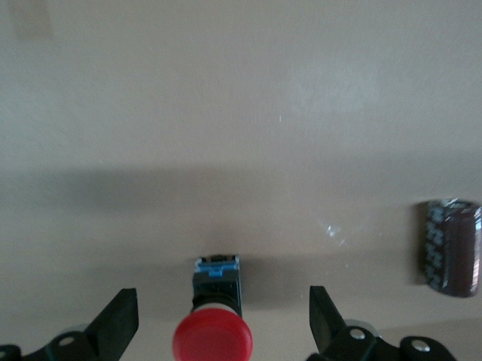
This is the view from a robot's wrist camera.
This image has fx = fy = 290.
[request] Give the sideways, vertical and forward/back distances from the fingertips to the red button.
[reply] Left: 0.4 cm, down: 0.6 cm and back: 2.9 cm
